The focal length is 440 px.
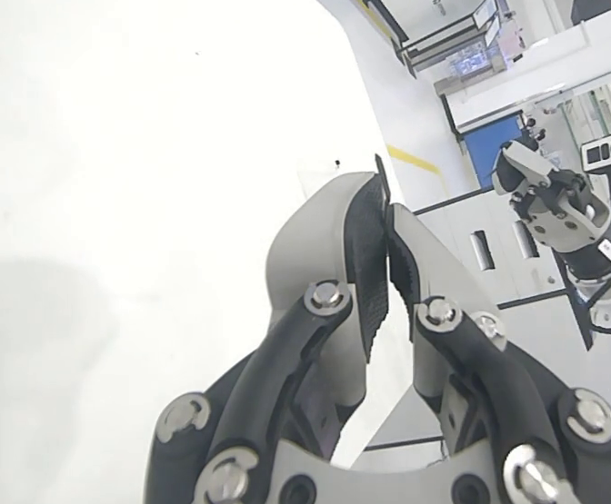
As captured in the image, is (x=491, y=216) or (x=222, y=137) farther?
(x=491, y=216)

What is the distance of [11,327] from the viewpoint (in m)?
0.199

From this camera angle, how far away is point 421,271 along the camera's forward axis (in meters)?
0.099

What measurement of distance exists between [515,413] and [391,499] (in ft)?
0.079

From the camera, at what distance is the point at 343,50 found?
0.635 m

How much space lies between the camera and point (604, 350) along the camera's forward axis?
37.3 cm

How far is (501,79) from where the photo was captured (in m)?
3.750

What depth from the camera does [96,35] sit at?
0.269 metres

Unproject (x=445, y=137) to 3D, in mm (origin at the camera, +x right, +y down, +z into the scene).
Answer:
(1468, -1198, 3986)

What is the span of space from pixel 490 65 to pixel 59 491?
468.5 centimetres

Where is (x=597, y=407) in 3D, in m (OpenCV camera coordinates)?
(0.052, 0.028, 0.067)

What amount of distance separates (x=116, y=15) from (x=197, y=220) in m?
0.146

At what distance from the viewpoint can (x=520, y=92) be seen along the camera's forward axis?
3.670 meters

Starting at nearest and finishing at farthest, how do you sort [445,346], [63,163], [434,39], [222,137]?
1. [445,346]
2. [63,163]
3. [222,137]
4. [434,39]

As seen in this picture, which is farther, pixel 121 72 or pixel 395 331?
pixel 395 331

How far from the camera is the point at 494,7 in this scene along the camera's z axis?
9.827ft

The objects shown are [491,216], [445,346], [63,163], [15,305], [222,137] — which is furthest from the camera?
[491,216]

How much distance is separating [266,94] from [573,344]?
1024 millimetres

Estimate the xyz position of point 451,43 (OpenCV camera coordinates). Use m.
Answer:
(1.319, -1.913, 3.365)

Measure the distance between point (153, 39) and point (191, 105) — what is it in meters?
0.051

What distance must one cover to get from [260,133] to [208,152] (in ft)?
0.260

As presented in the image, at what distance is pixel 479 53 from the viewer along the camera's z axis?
3.861 metres

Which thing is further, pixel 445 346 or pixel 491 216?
pixel 491 216
